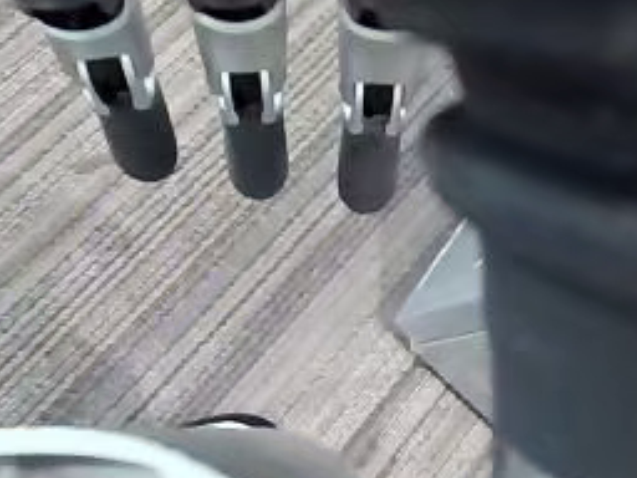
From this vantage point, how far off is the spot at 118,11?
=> 0.124m.
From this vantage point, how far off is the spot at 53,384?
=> 0.530m.
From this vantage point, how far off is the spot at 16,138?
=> 0.568m.
